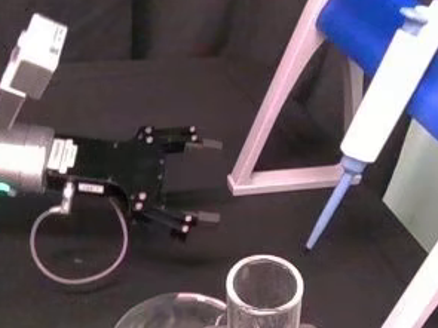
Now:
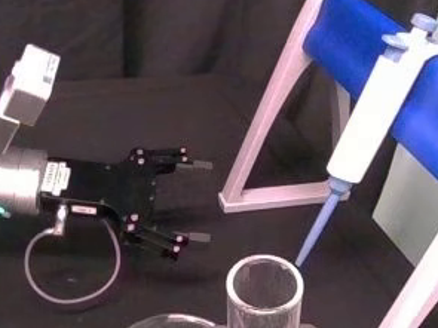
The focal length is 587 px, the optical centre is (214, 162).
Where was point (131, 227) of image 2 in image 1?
[139, 206]
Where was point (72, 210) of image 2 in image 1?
[78, 188]
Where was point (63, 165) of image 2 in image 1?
[69, 142]
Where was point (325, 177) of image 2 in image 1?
[338, 158]
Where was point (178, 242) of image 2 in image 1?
[187, 222]
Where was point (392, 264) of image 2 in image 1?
[405, 250]
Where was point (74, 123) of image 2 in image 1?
[81, 105]
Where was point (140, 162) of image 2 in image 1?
[148, 141]
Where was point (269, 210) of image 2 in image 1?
[279, 192]
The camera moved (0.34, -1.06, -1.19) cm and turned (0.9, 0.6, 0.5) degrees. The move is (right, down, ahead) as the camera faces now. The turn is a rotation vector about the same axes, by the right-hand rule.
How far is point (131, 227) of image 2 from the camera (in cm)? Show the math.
In image 1: (139, 206)
Lens distortion: small
Corrected for the turn = (139, 206) rotated by (-0.9, -0.6, -0.5) degrees = (133, 216)
Disparity in y = 216 - 227 = -11 px
Pixels from centre = 216 - 162 = 54 px
Depth = (focal length * move down - pixels from centre * move ahead) / disparity = (587 * (-1.06) - 54 * (-1.19)) / (-11) = (-622.22 - (-64.26)) / (-11) = -557.96 / (-11) = 50.7 cm
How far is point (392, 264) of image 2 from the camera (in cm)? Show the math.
In image 1: (405, 250)
Lens distortion: small
Corrected for the turn = (405, 250) rotated by (-0.9, -0.6, -0.5) degrees = (399, 257)
Disparity in x = 399 - 392 = 7 px, too small to triangulate
Estimated depth: about 65.0 cm
